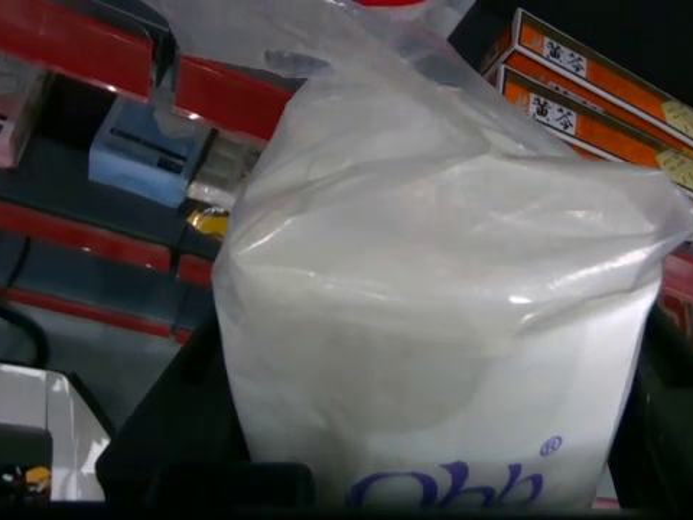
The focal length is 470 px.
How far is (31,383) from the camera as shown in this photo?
0.85 metres

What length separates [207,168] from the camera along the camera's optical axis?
66.2cm

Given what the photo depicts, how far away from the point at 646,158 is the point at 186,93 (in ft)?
0.99

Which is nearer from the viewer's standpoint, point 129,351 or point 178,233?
point 178,233

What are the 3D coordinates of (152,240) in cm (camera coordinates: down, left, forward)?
(-2.6, 26.1, 66.3)

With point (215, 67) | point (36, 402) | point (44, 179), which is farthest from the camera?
point (36, 402)

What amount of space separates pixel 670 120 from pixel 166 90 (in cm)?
35.1

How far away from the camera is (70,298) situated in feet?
3.14

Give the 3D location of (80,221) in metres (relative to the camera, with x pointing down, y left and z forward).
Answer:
(-0.049, 0.344, 0.642)

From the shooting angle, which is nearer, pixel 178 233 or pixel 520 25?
pixel 520 25

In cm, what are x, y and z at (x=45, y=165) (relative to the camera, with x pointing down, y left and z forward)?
(-12.2, 38.6, 64.0)

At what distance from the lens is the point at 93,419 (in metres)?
0.86

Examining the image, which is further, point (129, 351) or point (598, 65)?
point (129, 351)

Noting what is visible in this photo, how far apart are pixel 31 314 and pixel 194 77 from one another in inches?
35.72

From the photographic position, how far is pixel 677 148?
1.083ft

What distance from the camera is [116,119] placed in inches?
25.19

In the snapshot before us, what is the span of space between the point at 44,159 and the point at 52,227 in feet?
0.29

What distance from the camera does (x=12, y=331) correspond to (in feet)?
3.19

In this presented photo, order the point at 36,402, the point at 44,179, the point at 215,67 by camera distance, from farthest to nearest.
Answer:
the point at 36,402
the point at 44,179
the point at 215,67

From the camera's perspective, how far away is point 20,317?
967mm

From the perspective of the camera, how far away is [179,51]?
283 millimetres

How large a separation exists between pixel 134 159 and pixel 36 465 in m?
0.55

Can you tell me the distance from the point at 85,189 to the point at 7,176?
0.280ft
